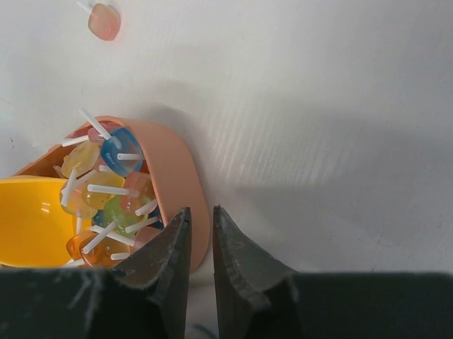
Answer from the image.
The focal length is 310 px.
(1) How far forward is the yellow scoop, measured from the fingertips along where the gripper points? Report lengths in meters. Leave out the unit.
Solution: 0.023
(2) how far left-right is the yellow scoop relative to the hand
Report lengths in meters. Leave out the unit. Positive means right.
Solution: -0.122
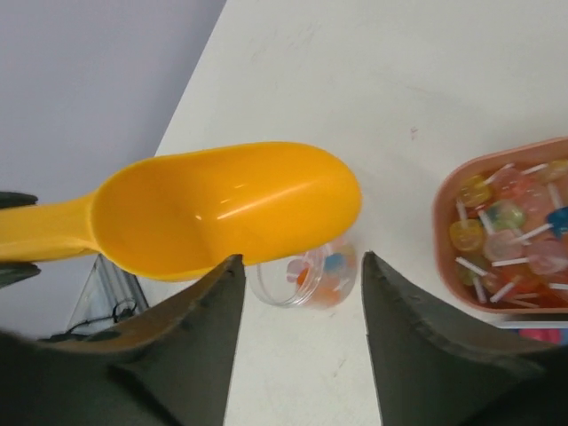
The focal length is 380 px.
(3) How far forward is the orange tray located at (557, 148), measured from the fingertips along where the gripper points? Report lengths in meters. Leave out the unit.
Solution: 0.097
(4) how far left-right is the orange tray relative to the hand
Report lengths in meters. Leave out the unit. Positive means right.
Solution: 0.154
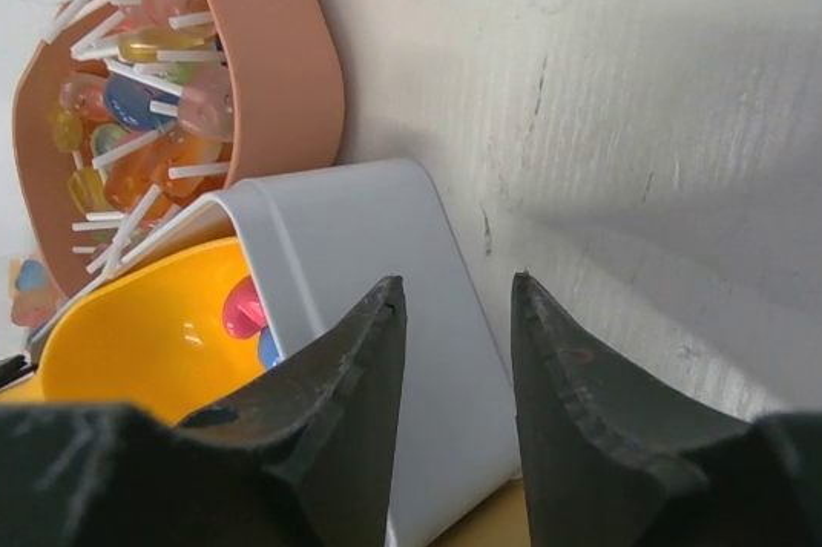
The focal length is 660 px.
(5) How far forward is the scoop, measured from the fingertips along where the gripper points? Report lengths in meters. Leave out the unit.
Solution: 0.030
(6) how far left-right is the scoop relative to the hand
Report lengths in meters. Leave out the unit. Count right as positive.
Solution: -0.112
